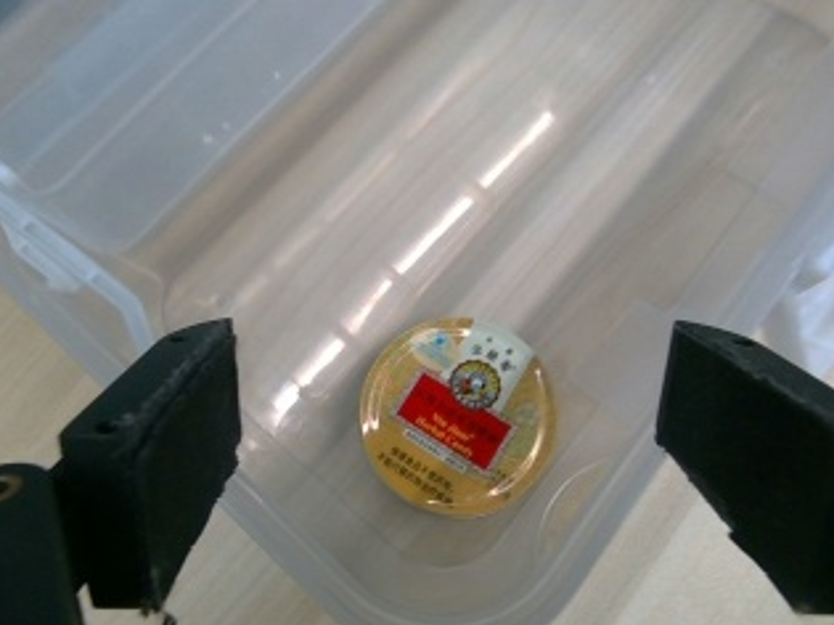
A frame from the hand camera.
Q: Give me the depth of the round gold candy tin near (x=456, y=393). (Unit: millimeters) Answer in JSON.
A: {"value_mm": 205}
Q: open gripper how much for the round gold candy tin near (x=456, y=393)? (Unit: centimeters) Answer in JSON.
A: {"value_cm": 6.9}
